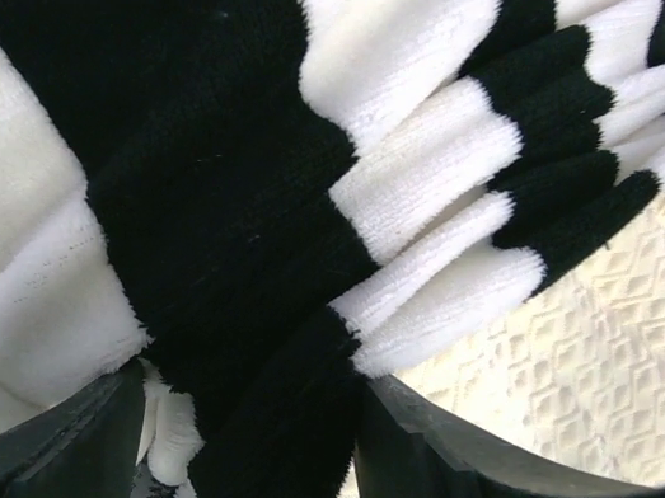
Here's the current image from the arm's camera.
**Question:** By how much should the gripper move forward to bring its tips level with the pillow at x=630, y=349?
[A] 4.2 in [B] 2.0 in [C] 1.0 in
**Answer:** B

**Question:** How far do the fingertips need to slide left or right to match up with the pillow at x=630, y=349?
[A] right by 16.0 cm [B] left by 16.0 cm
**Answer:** A

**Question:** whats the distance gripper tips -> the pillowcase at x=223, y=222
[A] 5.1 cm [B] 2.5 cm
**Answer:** A

